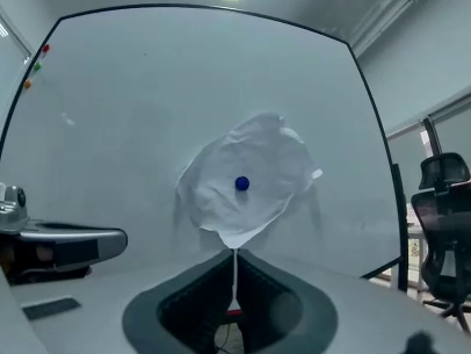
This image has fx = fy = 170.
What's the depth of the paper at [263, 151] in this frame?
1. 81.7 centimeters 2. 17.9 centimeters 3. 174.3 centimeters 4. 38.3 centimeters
4
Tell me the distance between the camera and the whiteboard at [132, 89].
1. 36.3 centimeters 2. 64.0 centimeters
1
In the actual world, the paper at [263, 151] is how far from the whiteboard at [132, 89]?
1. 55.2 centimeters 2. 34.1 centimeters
2
